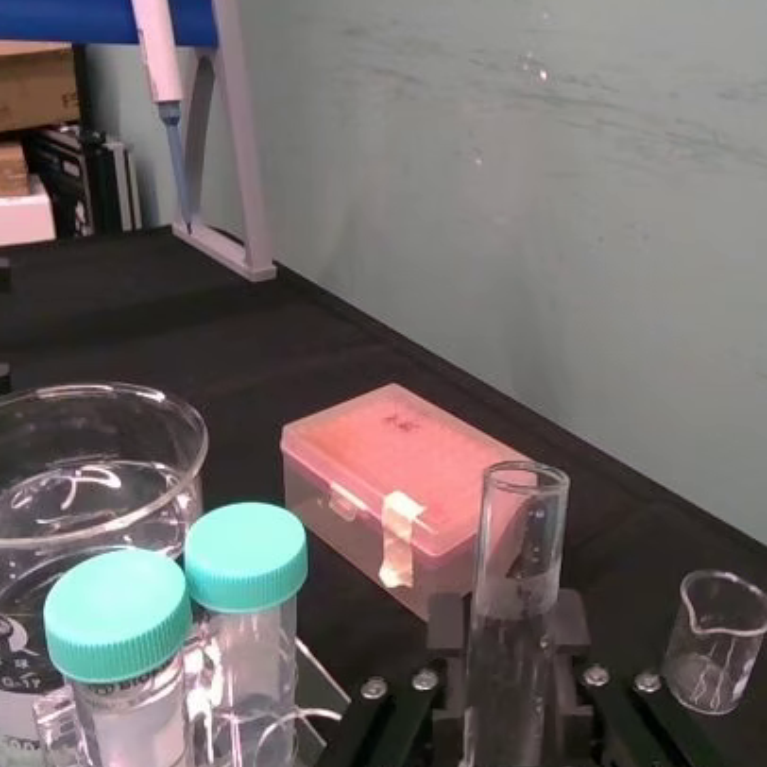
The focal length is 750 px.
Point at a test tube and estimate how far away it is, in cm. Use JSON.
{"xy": [116, 614], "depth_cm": 18.4}
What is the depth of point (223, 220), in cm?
143.3
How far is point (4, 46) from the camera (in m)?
1.561
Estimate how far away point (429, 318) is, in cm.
105.6
